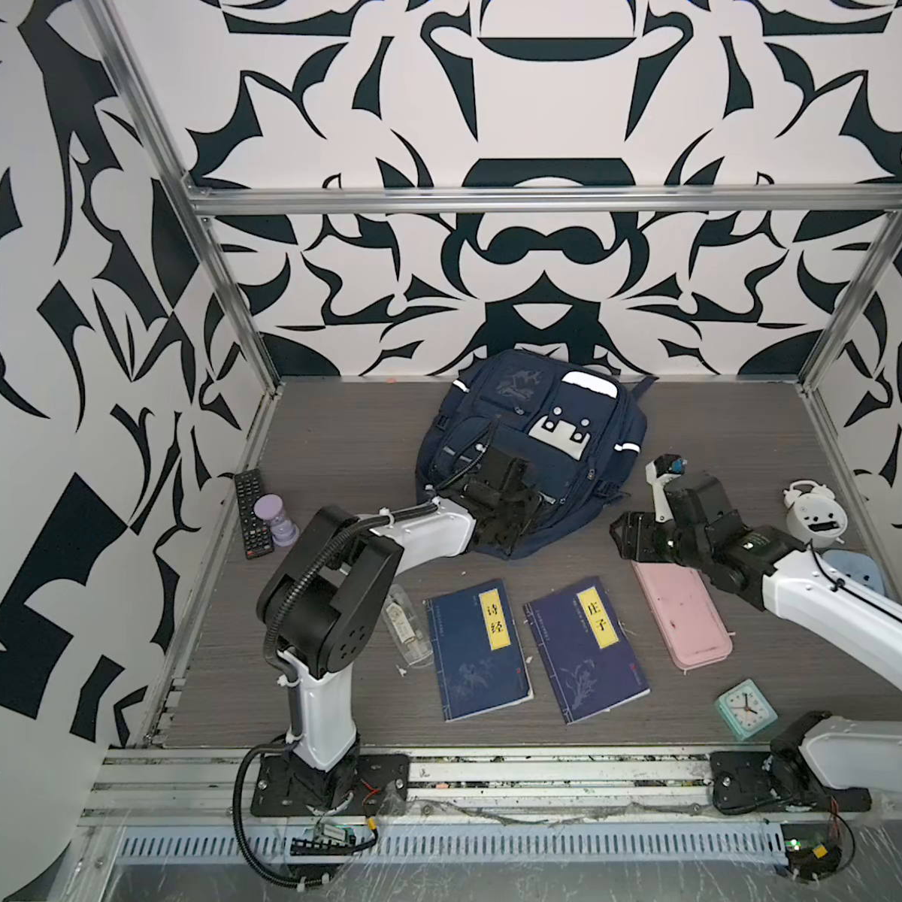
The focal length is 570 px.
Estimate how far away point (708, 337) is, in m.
1.21
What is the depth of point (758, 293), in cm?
113.7
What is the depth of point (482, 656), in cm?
85.6
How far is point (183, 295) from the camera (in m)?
0.97
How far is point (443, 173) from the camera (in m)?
0.94
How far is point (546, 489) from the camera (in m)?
1.00
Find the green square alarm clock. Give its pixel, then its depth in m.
(745, 706), 0.804 m
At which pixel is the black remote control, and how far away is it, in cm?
(249, 483), 104.0 cm
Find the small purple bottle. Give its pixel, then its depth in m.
(270, 509), 0.922 m
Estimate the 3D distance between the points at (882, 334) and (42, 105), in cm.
131.5
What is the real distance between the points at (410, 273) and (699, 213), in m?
0.54
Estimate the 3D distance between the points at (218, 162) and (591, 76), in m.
0.60
